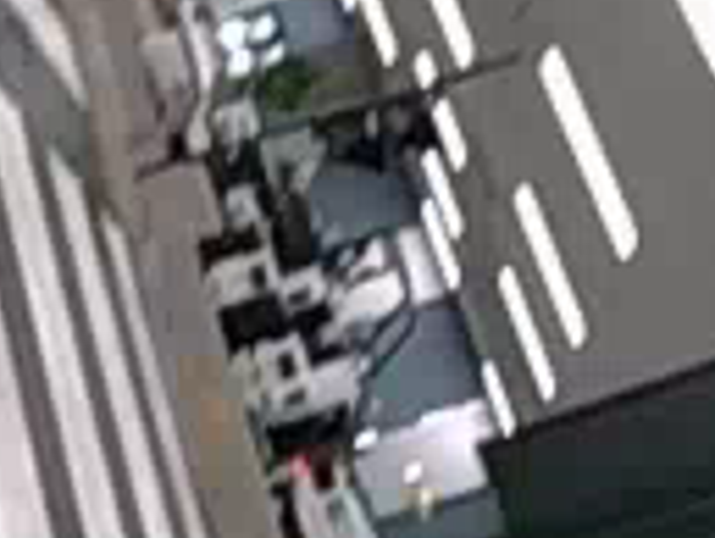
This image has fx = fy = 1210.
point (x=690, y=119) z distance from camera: 5.2 m
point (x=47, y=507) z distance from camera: 3.6 m
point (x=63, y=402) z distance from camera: 4.2 m
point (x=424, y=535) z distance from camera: 12.1 m
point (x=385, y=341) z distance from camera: 10.7 m
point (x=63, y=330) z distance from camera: 4.6 m
